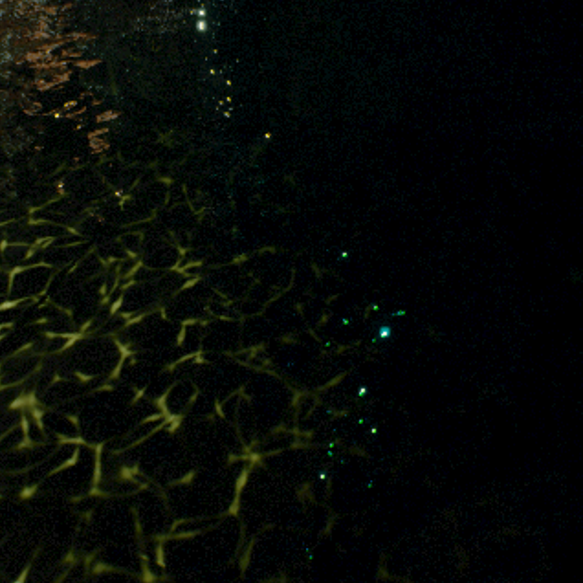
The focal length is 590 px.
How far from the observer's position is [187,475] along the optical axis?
668 cm

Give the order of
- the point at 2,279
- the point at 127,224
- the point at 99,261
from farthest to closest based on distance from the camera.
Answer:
the point at 127,224 > the point at 99,261 > the point at 2,279

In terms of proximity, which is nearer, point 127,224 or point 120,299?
point 120,299

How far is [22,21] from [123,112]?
9.40 ft

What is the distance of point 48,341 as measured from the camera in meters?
7.73

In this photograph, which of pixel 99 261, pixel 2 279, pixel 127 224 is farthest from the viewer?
pixel 127 224

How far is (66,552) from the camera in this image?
587 centimetres

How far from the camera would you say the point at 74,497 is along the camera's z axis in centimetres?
625

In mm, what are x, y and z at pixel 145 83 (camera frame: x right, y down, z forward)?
(-2875, -4073, 10736)

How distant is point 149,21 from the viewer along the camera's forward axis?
9.81 metres

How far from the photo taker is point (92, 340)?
26.1 feet

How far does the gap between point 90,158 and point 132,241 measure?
2.48 m

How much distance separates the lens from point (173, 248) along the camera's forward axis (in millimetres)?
9283

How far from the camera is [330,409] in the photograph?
289 inches

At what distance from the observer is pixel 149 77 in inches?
418

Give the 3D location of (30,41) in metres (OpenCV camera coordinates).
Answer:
(-5.45, -5.18, 10.88)

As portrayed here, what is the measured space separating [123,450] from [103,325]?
6.53 feet

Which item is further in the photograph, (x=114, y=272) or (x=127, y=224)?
(x=127, y=224)

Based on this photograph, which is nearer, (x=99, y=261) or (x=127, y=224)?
(x=99, y=261)

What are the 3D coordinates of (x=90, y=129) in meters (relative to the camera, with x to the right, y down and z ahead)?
(-4.06, -3.25, 10.97)

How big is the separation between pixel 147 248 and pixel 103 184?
6.21 feet

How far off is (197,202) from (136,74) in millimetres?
3122

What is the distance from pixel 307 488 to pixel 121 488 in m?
1.94
